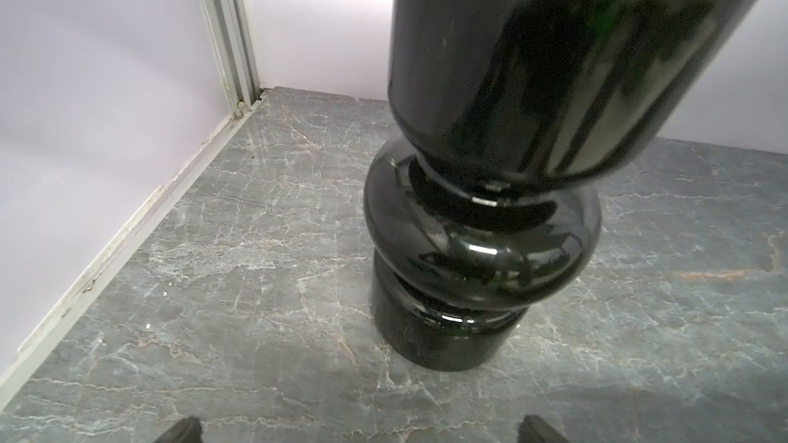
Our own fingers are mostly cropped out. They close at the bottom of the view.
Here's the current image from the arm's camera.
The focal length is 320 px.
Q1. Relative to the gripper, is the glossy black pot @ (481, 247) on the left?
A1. Nope

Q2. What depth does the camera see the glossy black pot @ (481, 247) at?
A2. 12.1 cm

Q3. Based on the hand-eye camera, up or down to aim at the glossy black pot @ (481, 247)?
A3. Up

